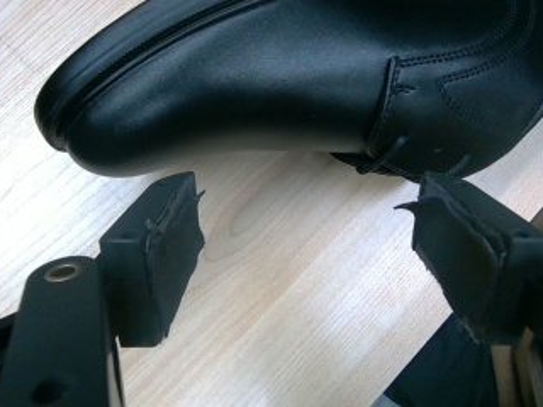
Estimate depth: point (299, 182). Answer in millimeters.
I'd estimate 225mm.
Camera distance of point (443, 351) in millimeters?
Maybe 297mm.
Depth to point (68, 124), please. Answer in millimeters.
It's 133mm away.
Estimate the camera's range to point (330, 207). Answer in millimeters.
That's 224mm.
